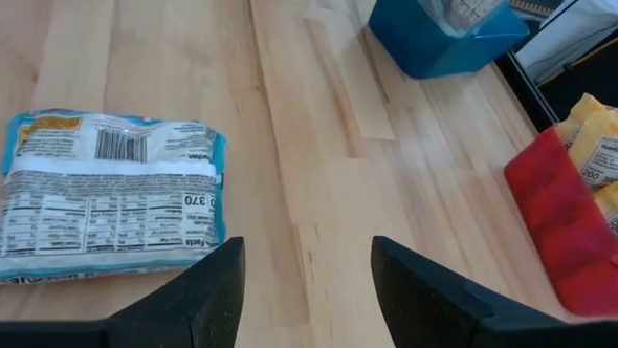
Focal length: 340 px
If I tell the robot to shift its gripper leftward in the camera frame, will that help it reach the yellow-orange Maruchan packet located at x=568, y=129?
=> No.
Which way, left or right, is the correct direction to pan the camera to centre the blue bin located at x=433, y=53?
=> Right.
